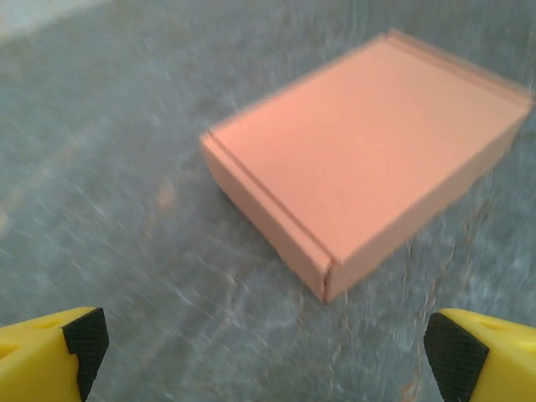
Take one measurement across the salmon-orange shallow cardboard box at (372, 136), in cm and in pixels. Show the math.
True span ≈ 11.1 cm
Edges: (317, 71), (437, 213)
Span in pixels = sqrt((437 - 317)^2 + (213 - 71)^2) = 186 px
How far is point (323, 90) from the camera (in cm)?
19.6
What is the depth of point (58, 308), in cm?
17.6
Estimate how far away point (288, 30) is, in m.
0.32
